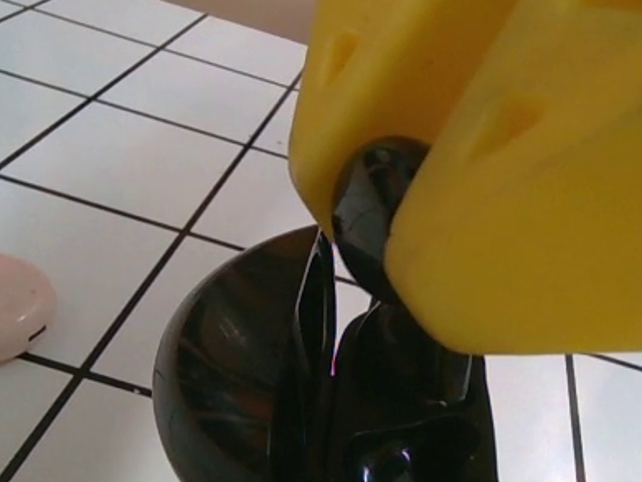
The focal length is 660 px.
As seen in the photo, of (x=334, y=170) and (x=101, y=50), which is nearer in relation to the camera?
(x=334, y=170)

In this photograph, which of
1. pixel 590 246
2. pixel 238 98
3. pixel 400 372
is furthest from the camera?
pixel 238 98

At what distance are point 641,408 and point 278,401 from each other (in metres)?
0.282

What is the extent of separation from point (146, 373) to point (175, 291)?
1.96 inches

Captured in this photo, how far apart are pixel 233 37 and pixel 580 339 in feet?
1.754

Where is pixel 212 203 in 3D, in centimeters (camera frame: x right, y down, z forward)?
(-5.7, -1.9, 35.7)

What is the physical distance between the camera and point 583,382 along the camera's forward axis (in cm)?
29.8

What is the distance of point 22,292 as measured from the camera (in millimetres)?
253

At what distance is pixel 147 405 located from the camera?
0.244 metres

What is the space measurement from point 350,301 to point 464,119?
0.880 ft

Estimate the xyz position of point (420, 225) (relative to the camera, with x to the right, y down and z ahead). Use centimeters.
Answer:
(0.8, -0.1, 4.9)

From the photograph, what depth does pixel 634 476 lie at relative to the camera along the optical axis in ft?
0.840

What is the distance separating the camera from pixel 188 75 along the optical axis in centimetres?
47.6

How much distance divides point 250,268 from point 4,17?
48.9 cm

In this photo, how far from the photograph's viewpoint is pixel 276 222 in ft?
1.163

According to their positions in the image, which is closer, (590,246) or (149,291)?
(590,246)

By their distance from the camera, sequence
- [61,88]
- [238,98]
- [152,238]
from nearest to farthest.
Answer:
[152,238]
[61,88]
[238,98]

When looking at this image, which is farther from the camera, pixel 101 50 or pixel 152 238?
pixel 101 50

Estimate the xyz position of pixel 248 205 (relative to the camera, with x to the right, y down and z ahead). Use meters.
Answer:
(-0.039, -0.019, 0.362)

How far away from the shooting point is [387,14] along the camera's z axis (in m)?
0.063

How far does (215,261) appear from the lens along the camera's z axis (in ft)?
1.047

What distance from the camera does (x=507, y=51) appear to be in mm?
48
